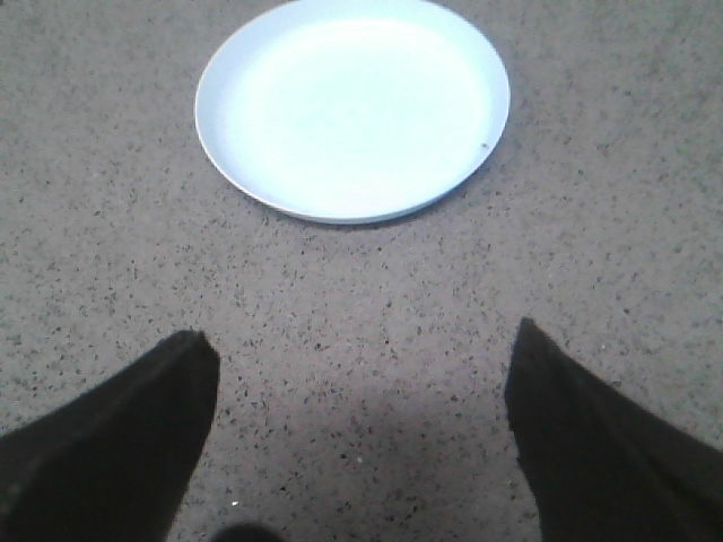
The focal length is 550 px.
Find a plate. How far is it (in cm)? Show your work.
Pixel: (345, 112)
Opposite edges: (196, 111), (507, 111)
Span in pixels = 507 − 196 = 311 px
Real span ≈ 17.9 cm
Depth = focal length × real span / span in pixels = 550 × 17.9 / 311 = 31.7 cm
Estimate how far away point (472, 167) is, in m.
0.296
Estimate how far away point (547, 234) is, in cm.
29.0
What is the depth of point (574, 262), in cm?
28.0
